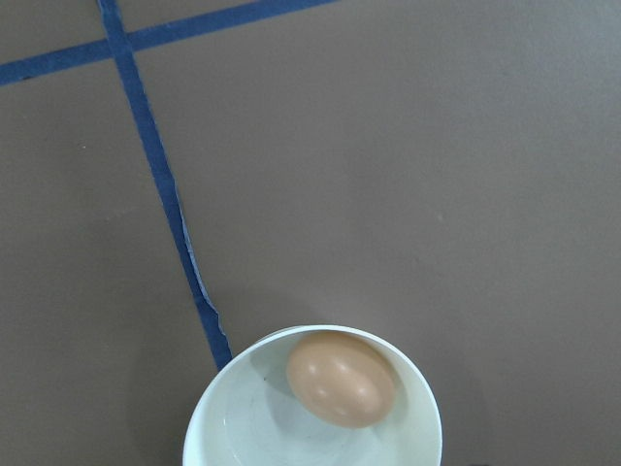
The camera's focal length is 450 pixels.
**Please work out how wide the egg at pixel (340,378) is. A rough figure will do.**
about 5 cm

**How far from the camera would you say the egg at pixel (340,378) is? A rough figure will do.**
about 21 cm

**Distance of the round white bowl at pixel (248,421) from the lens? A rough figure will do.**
about 24 cm

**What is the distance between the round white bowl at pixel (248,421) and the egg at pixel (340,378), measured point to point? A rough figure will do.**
about 6 cm

